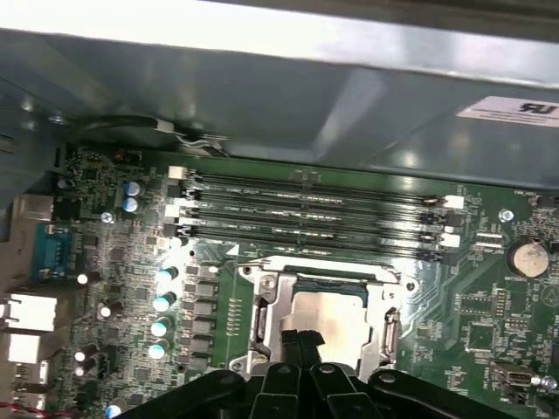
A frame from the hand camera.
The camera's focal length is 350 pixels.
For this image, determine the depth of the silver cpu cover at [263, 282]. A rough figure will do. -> about 19 cm
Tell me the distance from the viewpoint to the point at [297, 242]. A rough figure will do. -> about 20 cm
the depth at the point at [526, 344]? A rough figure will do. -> about 20 cm
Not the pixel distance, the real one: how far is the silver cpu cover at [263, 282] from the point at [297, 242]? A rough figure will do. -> about 3 cm
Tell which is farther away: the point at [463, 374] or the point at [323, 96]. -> the point at [463, 374]
